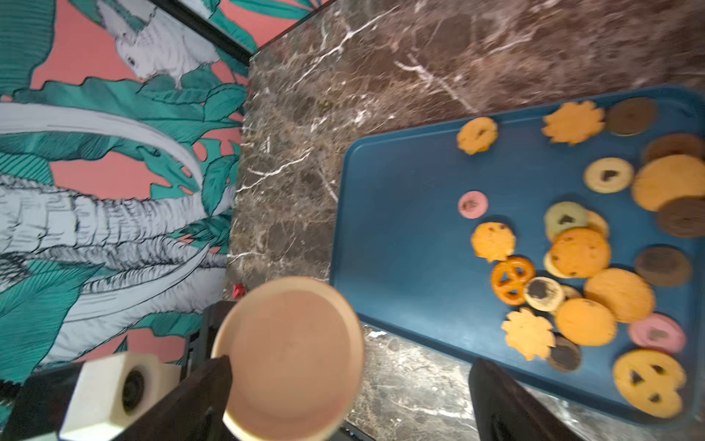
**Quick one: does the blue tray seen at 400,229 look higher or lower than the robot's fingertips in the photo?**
In the photo, the blue tray seen at 400,229 appears higher than the robot's fingertips.

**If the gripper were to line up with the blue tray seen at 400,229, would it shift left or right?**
Right!

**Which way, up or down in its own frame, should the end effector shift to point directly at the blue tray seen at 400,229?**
Go down.

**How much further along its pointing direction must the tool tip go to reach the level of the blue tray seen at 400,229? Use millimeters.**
Close to 254 mm.

